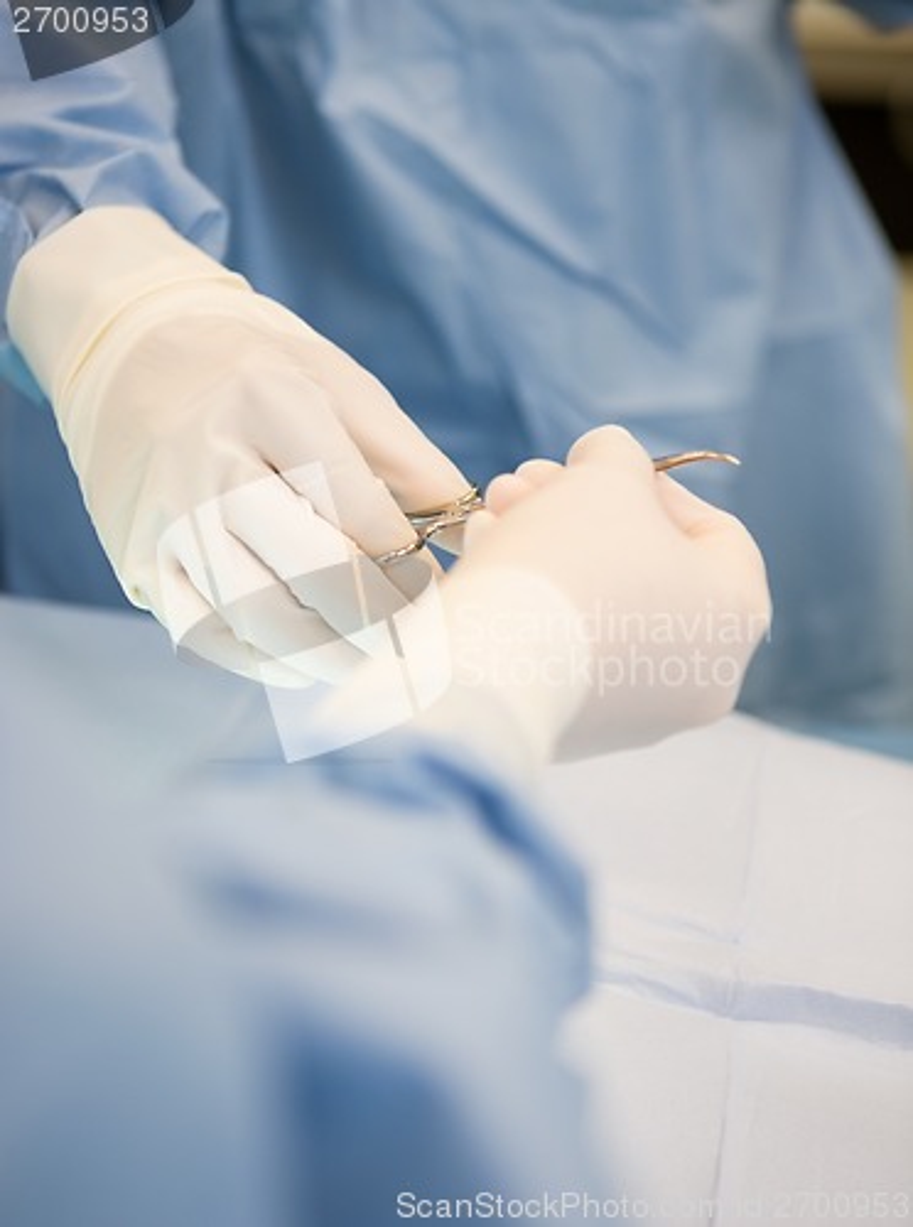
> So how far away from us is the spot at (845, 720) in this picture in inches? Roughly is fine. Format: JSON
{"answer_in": 50}
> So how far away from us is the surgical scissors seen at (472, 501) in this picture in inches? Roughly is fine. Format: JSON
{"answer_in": 35}
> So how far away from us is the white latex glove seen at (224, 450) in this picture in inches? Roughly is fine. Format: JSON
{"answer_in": 34}
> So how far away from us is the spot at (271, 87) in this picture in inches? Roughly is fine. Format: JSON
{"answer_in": 44}
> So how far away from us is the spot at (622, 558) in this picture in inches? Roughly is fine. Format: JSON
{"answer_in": 31}
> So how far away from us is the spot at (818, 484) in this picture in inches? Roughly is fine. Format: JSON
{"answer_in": 49}
